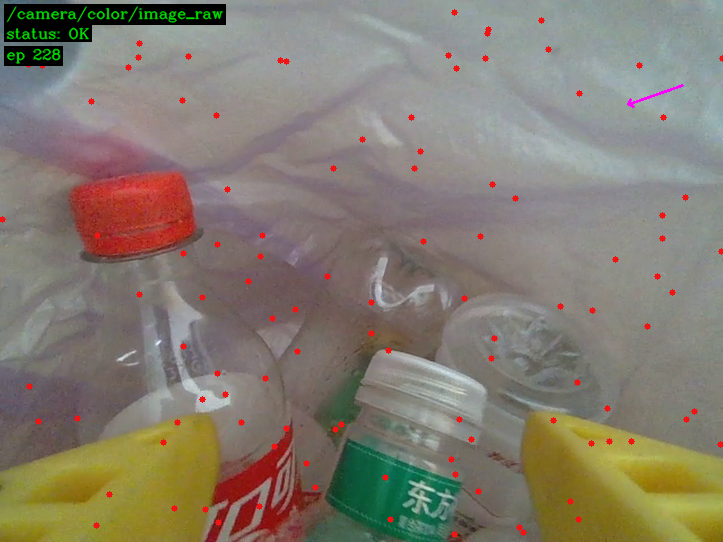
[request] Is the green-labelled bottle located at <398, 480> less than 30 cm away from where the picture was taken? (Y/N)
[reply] Y.
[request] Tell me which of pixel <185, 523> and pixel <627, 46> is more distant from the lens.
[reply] Pixel <627, 46> sits farther back.
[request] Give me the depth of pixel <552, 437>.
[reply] 7.9 cm.
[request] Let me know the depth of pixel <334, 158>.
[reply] Maybe 15.6 cm.
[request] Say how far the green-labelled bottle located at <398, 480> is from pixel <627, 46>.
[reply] ~12.8 cm
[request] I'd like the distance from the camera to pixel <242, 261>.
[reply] Close to 18.0 cm.
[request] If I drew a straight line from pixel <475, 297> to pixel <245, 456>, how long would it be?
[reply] It comes to 11.2 cm.
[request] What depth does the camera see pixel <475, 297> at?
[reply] It's roughly 19.1 cm from the lens.
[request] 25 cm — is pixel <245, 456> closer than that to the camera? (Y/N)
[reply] Y.
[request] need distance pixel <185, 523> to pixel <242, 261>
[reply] Best guess: 11.3 cm.
